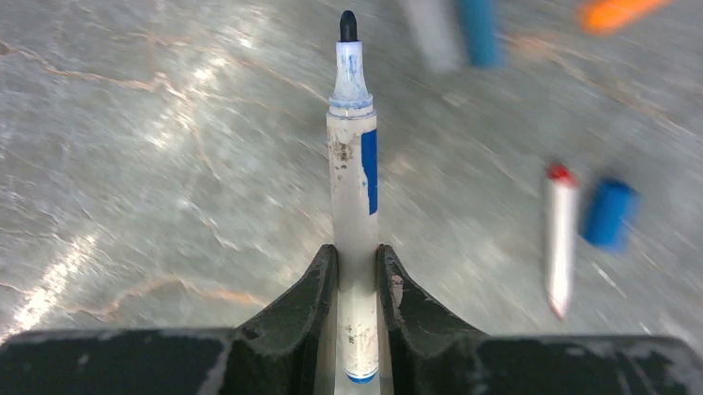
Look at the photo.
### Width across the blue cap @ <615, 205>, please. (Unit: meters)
Approximately 0.021 m

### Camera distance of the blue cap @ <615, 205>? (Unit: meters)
Approximately 0.190 m

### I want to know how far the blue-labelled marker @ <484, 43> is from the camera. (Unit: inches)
Approximately 6.2 in

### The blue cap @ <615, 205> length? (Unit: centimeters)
Approximately 3.4 cm

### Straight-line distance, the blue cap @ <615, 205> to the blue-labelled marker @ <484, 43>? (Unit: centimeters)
Approximately 10.1 cm

